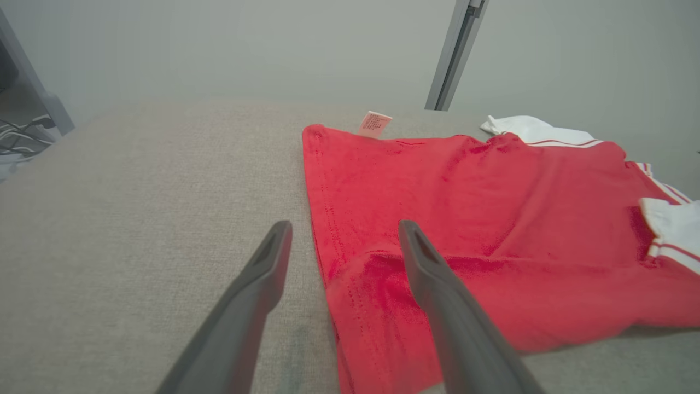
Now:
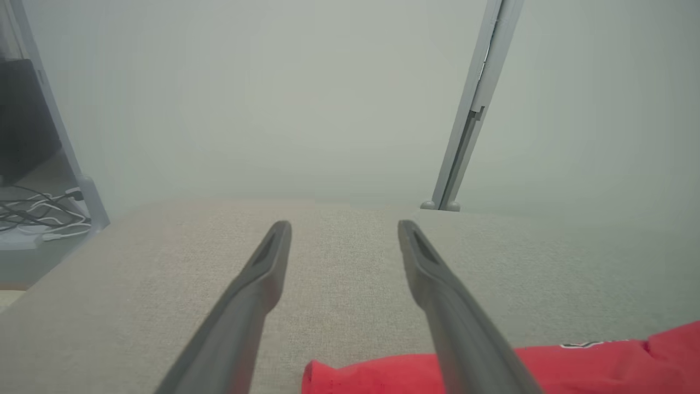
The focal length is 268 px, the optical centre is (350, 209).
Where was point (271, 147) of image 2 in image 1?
[250, 47]
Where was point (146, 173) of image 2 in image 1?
[115, 84]
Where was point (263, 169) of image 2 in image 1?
[243, 75]
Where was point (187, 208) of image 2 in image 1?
[162, 99]
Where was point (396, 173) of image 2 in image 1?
[387, 79]
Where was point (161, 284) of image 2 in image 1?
[143, 159]
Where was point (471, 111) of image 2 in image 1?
[470, 7]
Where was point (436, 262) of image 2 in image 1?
on the gripper
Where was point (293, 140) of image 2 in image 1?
[274, 39]
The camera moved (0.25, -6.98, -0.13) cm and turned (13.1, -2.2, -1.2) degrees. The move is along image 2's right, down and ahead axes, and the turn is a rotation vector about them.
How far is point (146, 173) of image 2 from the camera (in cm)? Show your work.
Match in image 1: (115, 84)
Lens distortion: too large to triangulate
Depth: about 70.0 cm
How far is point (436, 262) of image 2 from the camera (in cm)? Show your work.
Match in image 1: it moves with the camera, so can't triangulate
Depth: about 8.3 cm
